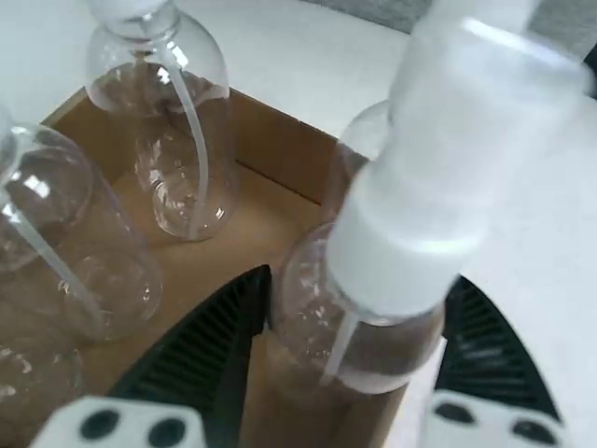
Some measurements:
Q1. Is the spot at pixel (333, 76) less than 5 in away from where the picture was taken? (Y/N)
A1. N

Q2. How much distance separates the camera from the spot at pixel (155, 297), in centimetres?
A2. 17.7 cm

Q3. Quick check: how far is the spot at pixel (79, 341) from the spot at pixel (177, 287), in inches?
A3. 1.6 in

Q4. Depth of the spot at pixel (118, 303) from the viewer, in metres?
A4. 0.156 m

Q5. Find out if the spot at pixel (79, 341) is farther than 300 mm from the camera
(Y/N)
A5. N

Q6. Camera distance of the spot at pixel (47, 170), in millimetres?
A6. 95 mm

